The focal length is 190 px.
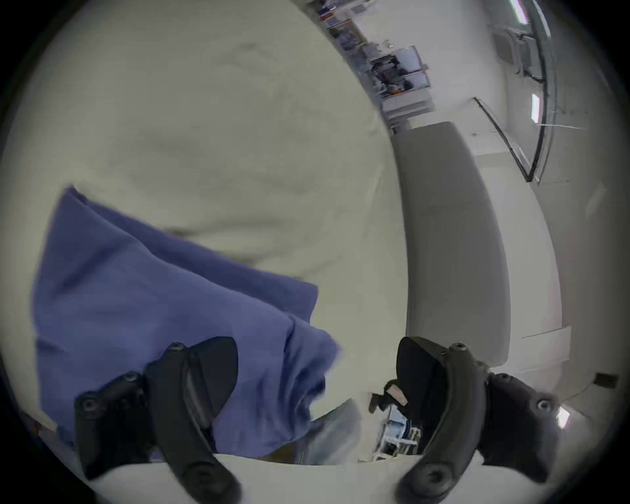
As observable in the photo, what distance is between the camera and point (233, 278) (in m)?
0.162

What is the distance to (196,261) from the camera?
13.4 cm

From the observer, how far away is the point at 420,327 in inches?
27.37

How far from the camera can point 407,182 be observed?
95.4 cm

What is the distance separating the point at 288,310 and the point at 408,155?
48.06 inches

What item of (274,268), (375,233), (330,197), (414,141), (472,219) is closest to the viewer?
(274,268)

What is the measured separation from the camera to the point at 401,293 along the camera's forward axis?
691mm

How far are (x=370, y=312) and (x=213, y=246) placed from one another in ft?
1.243

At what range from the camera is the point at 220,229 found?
6.26 inches

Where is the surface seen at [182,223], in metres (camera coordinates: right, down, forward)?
(-0.111, -0.024, 0.129)

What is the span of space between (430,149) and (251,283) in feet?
4.130

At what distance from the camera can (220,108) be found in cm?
15.3

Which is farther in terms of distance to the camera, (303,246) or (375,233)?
(375,233)

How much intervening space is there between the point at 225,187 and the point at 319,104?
0.334 m

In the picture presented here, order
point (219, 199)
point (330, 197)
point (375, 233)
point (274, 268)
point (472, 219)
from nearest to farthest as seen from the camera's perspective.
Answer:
point (219, 199), point (274, 268), point (330, 197), point (375, 233), point (472, 219)

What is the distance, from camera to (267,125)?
211mm

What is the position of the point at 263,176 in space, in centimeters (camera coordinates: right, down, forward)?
(-6.1, -9.0, 20.4)

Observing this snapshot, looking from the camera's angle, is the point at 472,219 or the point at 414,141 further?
the point at 414,141

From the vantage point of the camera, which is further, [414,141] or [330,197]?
[414,141]

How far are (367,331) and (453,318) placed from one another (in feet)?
1.701

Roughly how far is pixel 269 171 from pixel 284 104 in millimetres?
148

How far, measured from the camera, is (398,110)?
4516 millimetres

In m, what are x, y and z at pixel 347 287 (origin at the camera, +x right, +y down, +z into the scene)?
(0.061, 0.066, 0.341)
